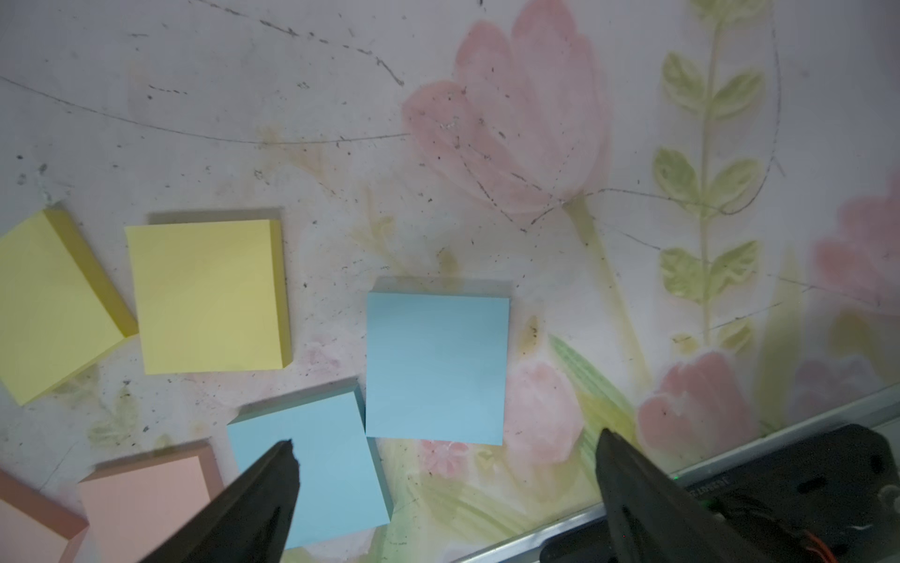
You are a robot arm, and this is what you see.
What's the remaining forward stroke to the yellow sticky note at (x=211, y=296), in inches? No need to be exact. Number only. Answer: 3
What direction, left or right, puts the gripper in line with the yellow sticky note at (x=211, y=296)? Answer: left
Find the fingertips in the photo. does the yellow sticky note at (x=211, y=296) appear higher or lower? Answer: higher
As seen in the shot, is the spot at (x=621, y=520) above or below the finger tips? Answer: below
